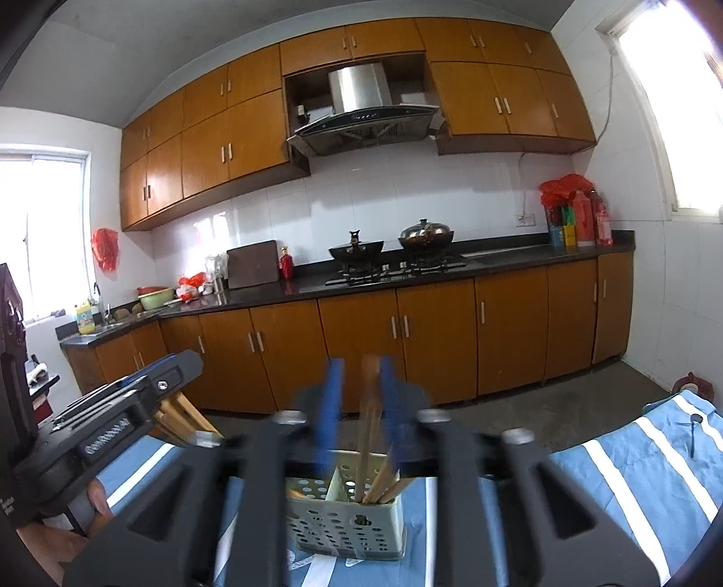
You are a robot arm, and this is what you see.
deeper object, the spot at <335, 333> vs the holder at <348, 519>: the spot at <335, 333>
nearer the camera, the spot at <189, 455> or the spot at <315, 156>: the spot at <189, 455>
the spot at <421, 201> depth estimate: 175 cm
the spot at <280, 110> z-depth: 136 cm
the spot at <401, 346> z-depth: 135 cm
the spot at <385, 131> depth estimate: 147 cm
